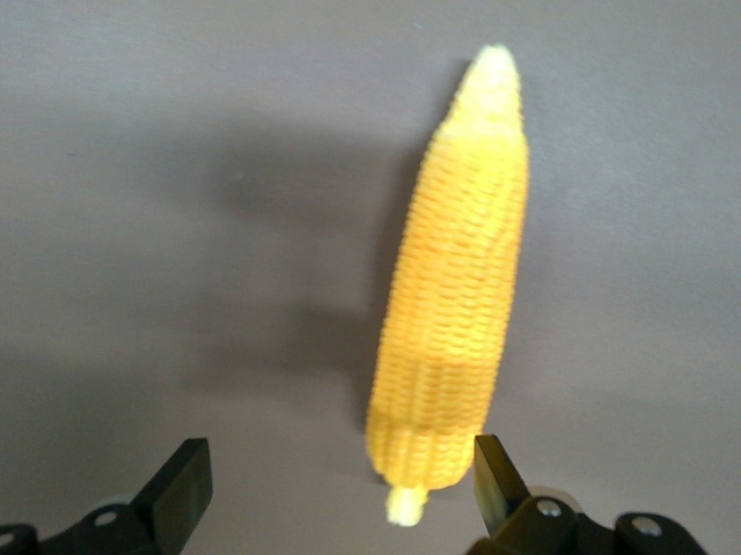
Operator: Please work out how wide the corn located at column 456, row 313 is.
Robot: 4.8 cm.
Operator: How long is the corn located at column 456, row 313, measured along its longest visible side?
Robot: 20.2 cm.
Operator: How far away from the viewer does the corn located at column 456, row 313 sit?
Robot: 16.6 cm.
